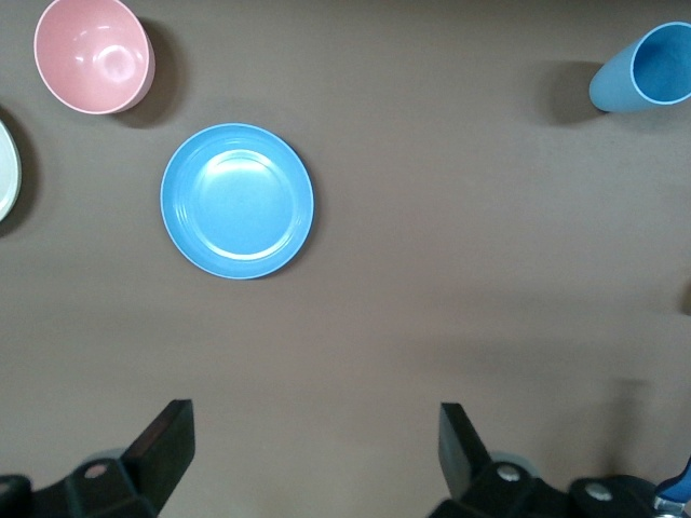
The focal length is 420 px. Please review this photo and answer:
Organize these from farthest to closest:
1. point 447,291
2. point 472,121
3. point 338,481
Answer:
1. point 338,481
2. point 447,291
3. point 472,121

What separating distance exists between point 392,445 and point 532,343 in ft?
0.80

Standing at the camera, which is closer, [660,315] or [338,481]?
[660,315]

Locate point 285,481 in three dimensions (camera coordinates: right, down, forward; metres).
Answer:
(-0.093, 0.329, 0.617)

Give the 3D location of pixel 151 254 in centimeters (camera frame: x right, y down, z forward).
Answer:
(-26.9, -0.9, 57.0)

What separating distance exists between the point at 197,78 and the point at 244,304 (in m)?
0.30

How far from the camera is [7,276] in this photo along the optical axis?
0.58 meters

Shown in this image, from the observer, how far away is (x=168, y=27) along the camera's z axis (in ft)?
1.71

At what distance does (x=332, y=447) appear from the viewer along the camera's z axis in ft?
1.98

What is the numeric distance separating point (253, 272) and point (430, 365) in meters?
0.27

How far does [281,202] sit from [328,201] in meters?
0.06

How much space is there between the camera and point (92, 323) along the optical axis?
1.934 ft

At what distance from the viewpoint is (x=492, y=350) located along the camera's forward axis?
1.869 ft

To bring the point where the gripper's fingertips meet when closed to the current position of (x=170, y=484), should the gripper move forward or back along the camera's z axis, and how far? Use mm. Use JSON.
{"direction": "back", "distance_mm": 34}

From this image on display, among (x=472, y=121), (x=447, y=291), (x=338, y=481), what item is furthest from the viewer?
(x=338, y=481)

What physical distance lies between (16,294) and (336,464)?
0.52 m

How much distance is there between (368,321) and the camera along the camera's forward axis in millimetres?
571

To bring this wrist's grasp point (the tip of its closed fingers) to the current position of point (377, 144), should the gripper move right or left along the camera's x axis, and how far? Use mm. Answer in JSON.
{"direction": "right", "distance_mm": 48}

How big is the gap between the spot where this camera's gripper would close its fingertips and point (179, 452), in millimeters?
52

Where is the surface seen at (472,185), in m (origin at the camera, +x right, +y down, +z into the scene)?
(0.159, -0.097, 0.536)

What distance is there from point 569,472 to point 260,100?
2.193 feet

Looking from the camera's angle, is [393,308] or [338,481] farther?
[338,481]

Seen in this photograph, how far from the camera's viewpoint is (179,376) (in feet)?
1.96

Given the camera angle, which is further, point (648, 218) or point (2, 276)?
point (2, 276)

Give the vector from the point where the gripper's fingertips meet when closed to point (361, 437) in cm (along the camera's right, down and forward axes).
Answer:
(2.9, 19.5, 43.6)

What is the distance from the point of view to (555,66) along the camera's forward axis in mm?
510

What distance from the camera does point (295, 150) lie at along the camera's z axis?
540 mm
